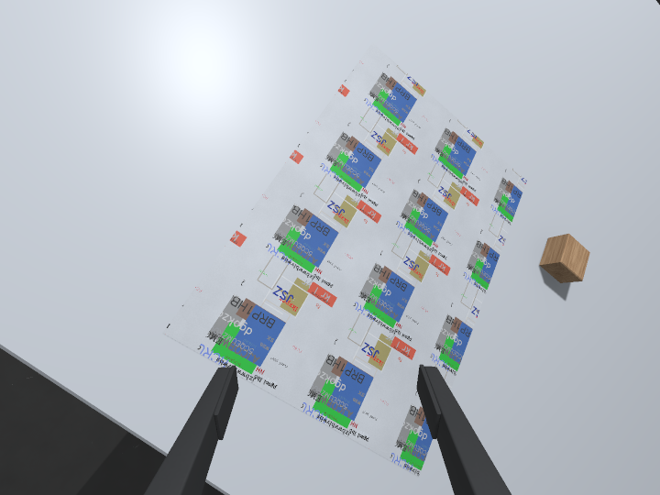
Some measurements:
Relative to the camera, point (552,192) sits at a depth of 0.368m.
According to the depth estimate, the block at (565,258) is 0.322m from the camera.
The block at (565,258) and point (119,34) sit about 0.407m from each other.
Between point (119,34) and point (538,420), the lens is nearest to point (119,34).
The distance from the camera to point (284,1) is 0.283m.
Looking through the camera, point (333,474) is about 0.229m away.
